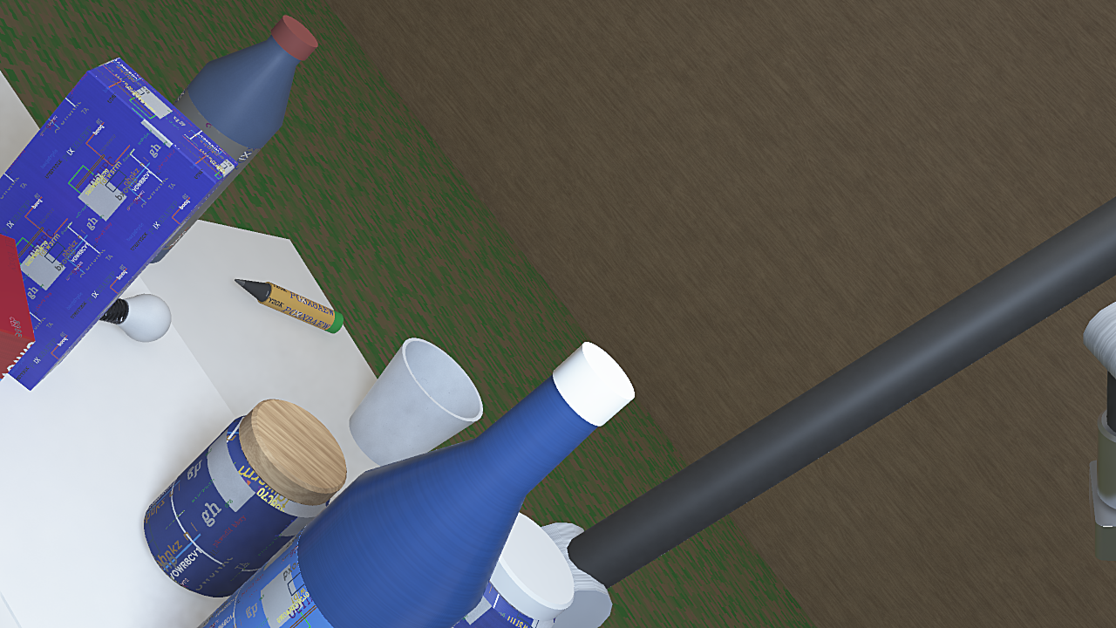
Prompt: Check whether the marker @ 294,305 lies at a greater depth than the box @ 99,203. Reply YES or NO.
Response: YES

Prompt: Does pixel 245,571 appear deeper in the image than the bulb @ 140,317? Reply YES or NO.
Response: NO

Prompt: The bulb @ 140,317 and the marker @ 294,305: distance? (in millimeters)
Response: They're about 197mm apart.

Prompt: How much further away from here is pixel 361,262 than the cup @ 409,410? (in millimeters)
Response: It's 2120mm farther away.

